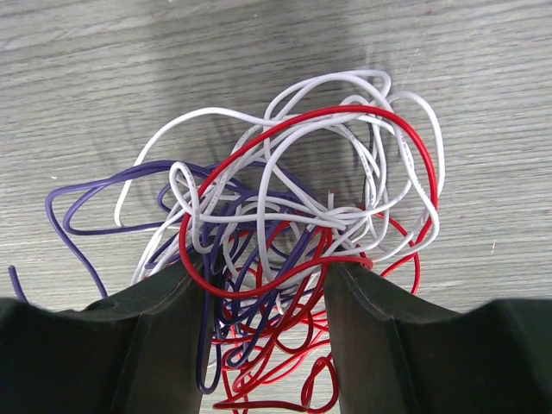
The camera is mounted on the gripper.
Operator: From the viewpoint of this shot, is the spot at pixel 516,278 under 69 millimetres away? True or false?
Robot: False.
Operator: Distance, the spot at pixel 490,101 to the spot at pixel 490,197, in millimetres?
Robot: 41 millimetres.
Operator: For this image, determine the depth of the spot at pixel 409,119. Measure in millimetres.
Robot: 119 millimetres.
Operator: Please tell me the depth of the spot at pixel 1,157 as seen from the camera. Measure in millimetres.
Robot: 139 millimetres.
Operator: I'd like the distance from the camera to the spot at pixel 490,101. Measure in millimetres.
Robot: 114 millimetres.
